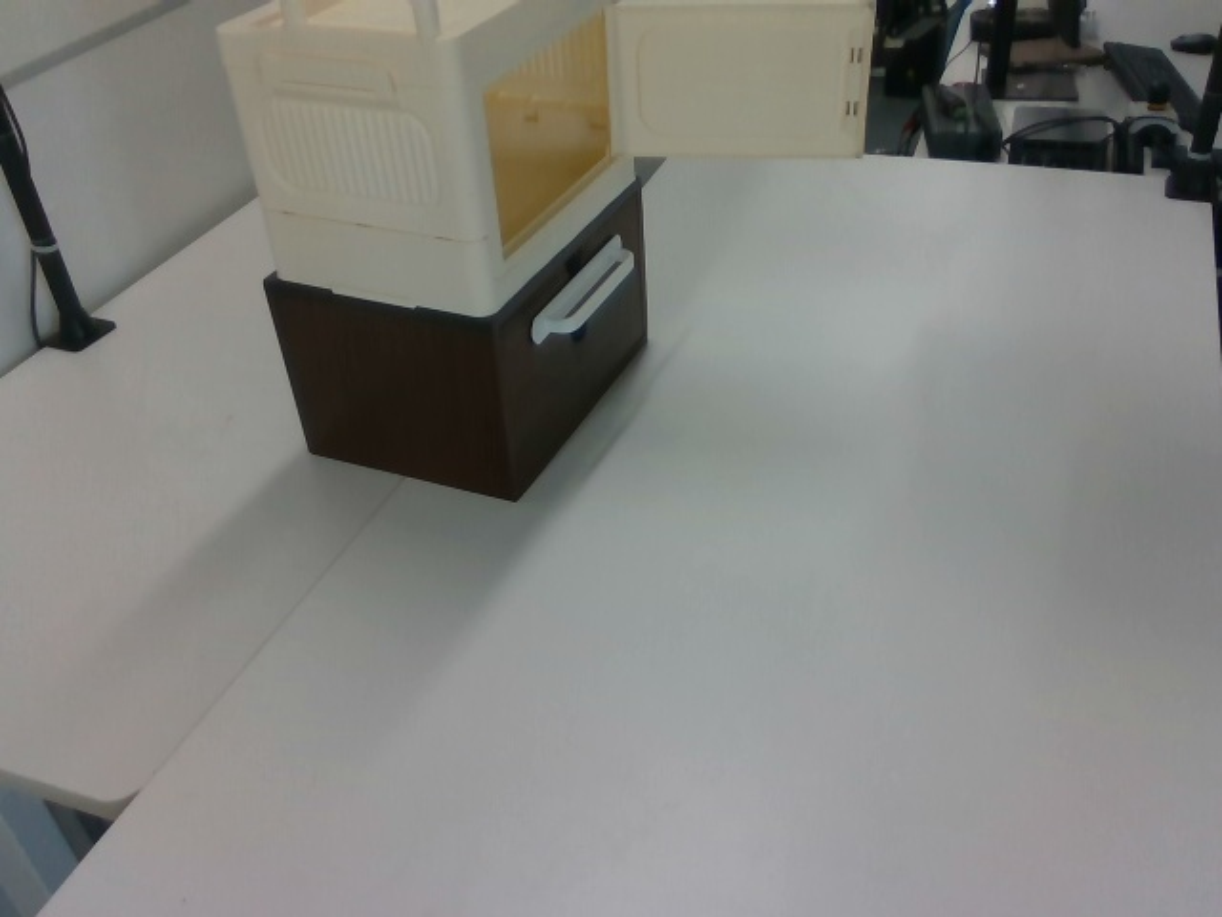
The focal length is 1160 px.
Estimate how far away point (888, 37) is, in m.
1.183
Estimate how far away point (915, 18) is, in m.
1.125
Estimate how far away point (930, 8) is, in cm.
110.9
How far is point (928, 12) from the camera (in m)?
1.109
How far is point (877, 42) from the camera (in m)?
1.197
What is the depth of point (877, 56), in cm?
120.0
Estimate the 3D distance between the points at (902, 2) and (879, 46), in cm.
5.6
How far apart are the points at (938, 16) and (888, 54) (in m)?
0.080
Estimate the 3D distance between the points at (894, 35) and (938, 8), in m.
0.060
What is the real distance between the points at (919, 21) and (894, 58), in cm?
7.5
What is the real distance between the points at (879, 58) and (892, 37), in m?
0.027
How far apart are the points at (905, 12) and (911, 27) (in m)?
0.032
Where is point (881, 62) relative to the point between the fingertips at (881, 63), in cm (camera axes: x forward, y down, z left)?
-1.2, 0.2, 0.3
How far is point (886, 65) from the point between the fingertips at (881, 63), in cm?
1.4
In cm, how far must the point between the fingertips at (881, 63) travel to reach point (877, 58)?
1.5
